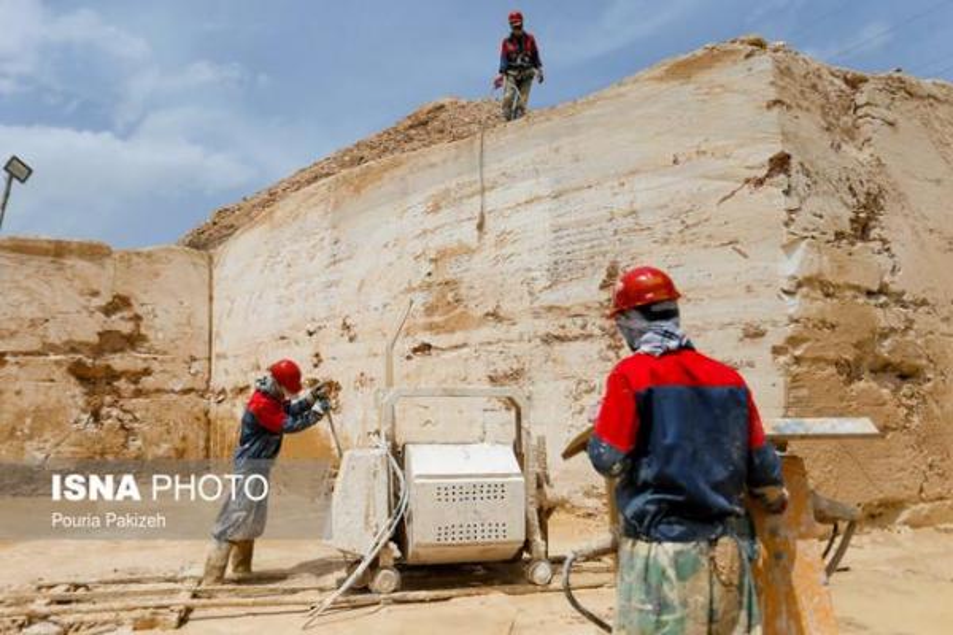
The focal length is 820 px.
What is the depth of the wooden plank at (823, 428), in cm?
259.6
